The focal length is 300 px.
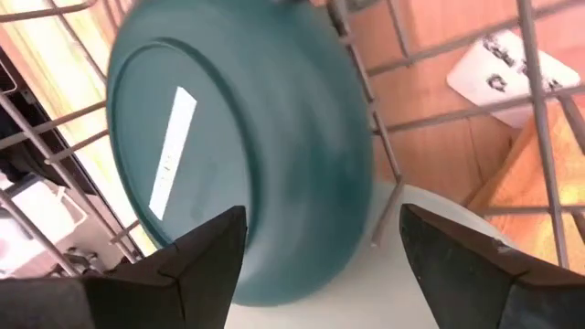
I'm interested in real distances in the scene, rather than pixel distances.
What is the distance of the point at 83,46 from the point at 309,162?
0.977 ft

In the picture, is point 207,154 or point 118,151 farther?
point 118,151

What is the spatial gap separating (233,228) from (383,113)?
13.5 centimetres

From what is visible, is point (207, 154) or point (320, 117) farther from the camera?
point (207, 154)

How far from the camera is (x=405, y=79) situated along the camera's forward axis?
0.17m

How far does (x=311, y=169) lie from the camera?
12.0 centimetres

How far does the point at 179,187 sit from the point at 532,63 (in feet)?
0.63

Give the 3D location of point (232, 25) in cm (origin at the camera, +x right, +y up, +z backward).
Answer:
(-2.4, 5.4, -11.4)

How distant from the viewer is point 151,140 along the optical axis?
0.549 ft

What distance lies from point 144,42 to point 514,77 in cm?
18.2

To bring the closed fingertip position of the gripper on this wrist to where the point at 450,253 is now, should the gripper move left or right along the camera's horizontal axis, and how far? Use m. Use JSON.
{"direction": "right", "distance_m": 0.030}

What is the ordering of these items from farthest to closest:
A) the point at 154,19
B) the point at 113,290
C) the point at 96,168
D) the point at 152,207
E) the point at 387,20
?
1. the point at 96,168
2. the point at 152,207
3. the point at 387,20
4. the point at 154,19
5. the point at 113,290

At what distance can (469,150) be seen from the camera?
0.586 feet

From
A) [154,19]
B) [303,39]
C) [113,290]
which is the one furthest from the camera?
[154,19]

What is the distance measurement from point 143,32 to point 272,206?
4.00 inches

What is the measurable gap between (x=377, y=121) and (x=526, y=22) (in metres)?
0.09

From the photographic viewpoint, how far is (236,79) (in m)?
0.12

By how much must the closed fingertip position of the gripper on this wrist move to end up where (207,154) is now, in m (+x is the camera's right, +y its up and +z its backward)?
(-0.052, 0.024, -0.033)

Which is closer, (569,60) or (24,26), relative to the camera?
(569,60)

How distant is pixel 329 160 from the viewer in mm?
120

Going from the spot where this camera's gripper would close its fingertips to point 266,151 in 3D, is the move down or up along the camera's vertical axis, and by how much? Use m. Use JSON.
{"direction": "up", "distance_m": 0.025}

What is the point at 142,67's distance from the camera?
0.483 feet

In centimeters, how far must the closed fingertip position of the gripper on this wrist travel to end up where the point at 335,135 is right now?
3.2

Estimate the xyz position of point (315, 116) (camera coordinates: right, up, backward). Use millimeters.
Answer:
(8, 19, -115)

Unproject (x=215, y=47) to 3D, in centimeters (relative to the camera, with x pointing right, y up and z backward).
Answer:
(-3.2, 4.8, -11.9)

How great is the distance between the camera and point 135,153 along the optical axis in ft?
0.59

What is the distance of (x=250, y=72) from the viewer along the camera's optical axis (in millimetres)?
115
